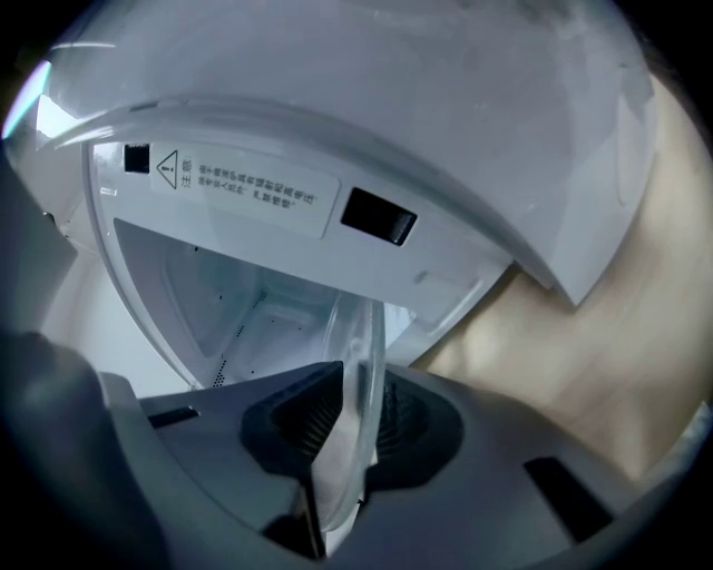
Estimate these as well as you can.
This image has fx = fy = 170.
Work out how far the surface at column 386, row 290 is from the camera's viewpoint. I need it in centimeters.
Close to 7.0 centimeters.
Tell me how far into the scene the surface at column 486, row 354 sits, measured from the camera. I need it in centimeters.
Roughly 8.0 centimeters from the viewpoint.
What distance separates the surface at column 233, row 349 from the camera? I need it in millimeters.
That's 256 millimeters.
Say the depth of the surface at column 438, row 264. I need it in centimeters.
The camera is 6.4 centimeters from the surface at column 438, row 264.
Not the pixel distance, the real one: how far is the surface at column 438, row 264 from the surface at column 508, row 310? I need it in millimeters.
59 millimeters
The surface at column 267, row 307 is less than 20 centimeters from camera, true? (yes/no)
no
